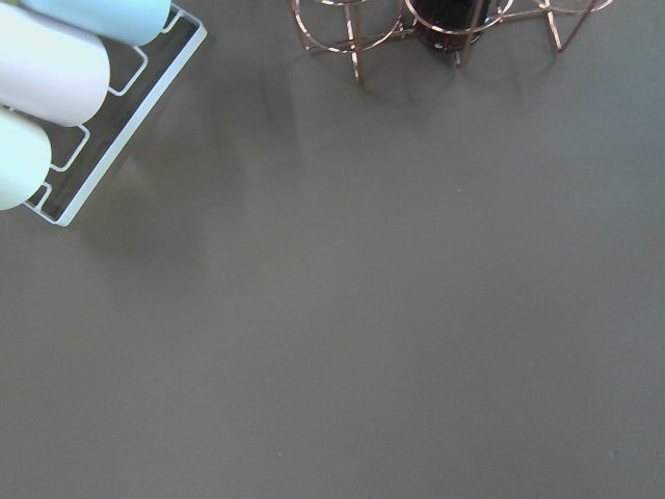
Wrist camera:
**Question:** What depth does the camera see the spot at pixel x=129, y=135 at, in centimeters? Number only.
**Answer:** 44.0

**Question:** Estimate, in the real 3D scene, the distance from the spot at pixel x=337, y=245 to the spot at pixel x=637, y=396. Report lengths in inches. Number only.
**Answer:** 10.4

